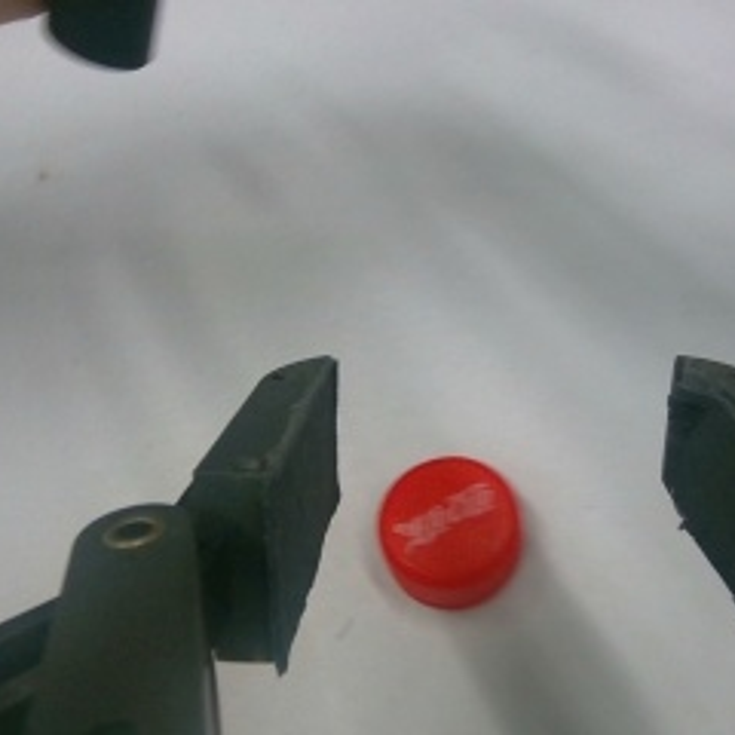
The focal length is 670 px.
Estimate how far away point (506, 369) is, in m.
0.17
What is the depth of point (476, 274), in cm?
18.7
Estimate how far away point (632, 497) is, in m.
0.14
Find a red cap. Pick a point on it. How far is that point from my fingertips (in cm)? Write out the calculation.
Where the fingertips would meet: at (495, 418), depth ≈ 11.2 cm
Red cap: at (451, 531), depth ≈ 13.3 cm
Ahead = object depth − fingertip depth = 13.3 − 11.2 = 2.1 cm
Right of the fingertips ≈ -0.7 cm
Down from the fingertips ≈ 2.4 cm
Distance = √(ahead² + right² + down²) = √(2.1² + (-0.7)² + 2.4²) = 3.3 cm
